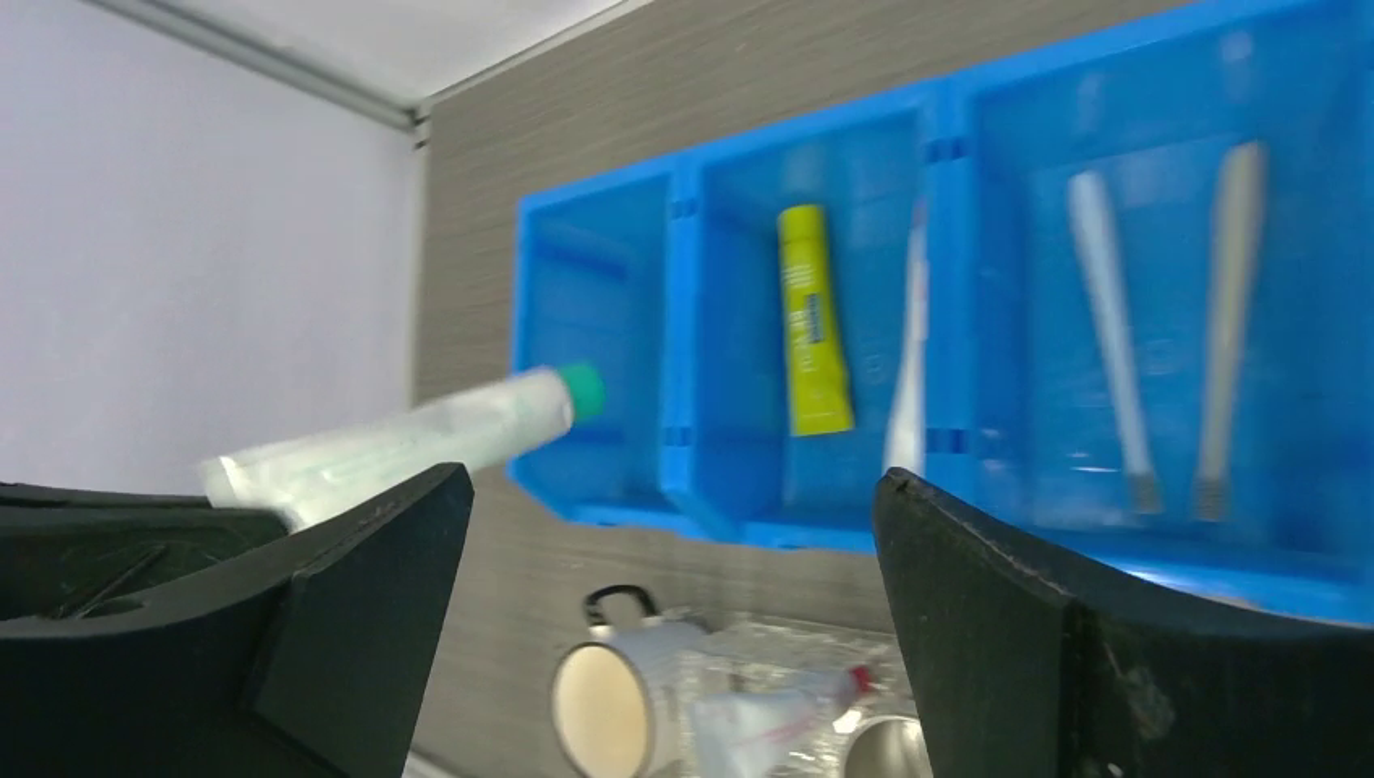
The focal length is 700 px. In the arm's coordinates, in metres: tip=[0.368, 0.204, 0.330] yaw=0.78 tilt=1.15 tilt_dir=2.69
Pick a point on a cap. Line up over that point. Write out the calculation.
Cap: pixel (579, 376)
Where the gripper would land: (1000, 502)
Error right in the picture ~ -0.134 m
Error up in the picture ~ 0.055 m
Picture right, in the arm's axes = (cos(yaw), sin(yaw)) = (cos(0.78), sin(0.78)) = (0.711, 0.703)
Picture up, in the arm's axes = (-sin(yaw), cos(yaw)) = (-0.703, 0.711)
Move = error right * picture right + error up * picture up = -0.134 * (0.711, 0.703) + 0.055 * (-0.703, 0.711) = (-0.134, -0.055) m
Goal = tip + move = (0.368, 0.204) + (-0.134, -0.055) = (0.234, 0.149) m
Distance to move = sqrt((-0.134)**2 + (-0.055)**2) = 0.145 m
Lined up before the move (within 0.02 m)? 0.145 >= 0.02, so no
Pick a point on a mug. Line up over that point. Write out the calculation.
Mug: pixel (613, 692)
Where the gripper would land: (1000, 502)
Error right in the picture ~ -0.215 m
Error up in the picture ~ -0.116 m
Picture right, in the arm's axes = (cos(yaw), sin(yaw)) = (cos(0.78), sin(0.78)) = (0.711, 0.703)
Picture up, in the arm's axes = (-sin(yaw), cos(yaw)) = (-0.703, 0.711)
Move = error right * picture right + error up * picture up = -0.215 * (0.711, 0.703) + (-0.116) * (-0.703, 0.711) = (-0.071, -0.234) m
Goal = tip + move = (0.368, 0.204) + (-0.071, -0.234) = (0.297, -0.030) m
Distance to move = sqrt((-0.071)**2 + (-0.234)**2) = 0.245 m
Lined up before the move (within 0.02 m)? 0.245 >= 0.02, so no
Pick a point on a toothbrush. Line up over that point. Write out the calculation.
Toothbrush: pixel (1089, 209)
Where the gripper would land: (1000, 502)
Error right in the picture ~ 0.059 m
Error up in the picture ~ 0.152 m
Picture right, in the arm's axes = (cos(yaw), sin(yaw)) = (cos(0.78), sin(0.78)) = (0.711, 0.703)
Picture up, in the arm's axes = (-sin(yaw), cos(yaw)) = (-0.703, 0.711)
Move = error right * picture right + error up * picture up = 0.059 * (0.711, 0.703) + 0.152 * (-0.703, 0.711) = (-0.065, 0.150) m
Goal = tip + move = (0.368, 0.204) + (-0.065, 0.150) = (0.303, 0.354) m
Distance to move = sqrt((-0.065)**2 + 0.150**2) = 0.163 m
Lined up before the move (within 0.02 m)? 0.163 >= 0.02, so no
